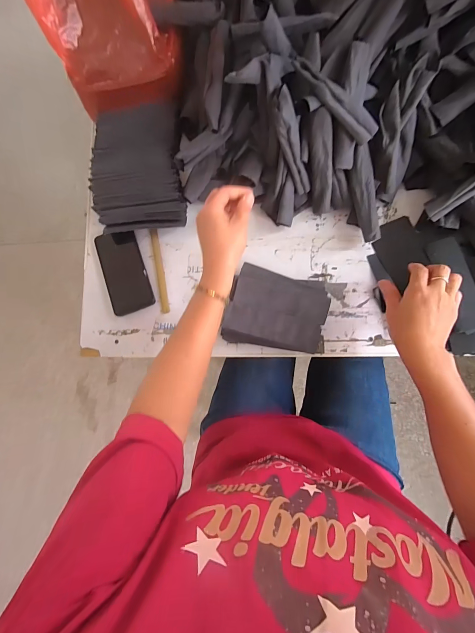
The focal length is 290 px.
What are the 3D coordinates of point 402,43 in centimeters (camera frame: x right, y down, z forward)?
(23.2, -38.4, 40.7)

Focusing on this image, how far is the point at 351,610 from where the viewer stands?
0.200 meters

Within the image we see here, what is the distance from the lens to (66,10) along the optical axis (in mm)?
426

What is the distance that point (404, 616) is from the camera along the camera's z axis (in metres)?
0.197

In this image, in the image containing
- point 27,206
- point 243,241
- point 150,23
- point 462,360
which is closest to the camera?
point 243,241

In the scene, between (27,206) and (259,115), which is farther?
(27,206)

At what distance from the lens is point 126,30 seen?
44.3 cm

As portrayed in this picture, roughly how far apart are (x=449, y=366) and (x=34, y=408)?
156.1cm

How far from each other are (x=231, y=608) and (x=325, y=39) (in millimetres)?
654

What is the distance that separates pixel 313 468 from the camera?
0.378 meters

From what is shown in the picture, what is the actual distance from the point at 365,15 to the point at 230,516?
634 millimetres

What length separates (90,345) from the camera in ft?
1.780

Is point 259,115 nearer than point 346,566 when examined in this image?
No

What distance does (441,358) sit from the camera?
0.369 metres

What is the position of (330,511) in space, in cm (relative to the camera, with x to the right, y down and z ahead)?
(8.7, 18.4, 27.4)

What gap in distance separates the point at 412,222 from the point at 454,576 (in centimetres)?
47.2

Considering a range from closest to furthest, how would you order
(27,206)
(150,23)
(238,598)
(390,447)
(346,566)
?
(238,598) → (346,566) → (150,23) → (390,447) → (27,206)

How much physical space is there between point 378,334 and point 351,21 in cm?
45.7

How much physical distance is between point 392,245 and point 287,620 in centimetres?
50.4

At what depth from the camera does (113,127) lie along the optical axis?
21.44 inches

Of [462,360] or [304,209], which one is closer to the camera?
[304,209]

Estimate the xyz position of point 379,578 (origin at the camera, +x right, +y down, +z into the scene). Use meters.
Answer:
(0.108, 0.200, 0.221)

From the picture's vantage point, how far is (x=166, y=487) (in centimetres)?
29.7
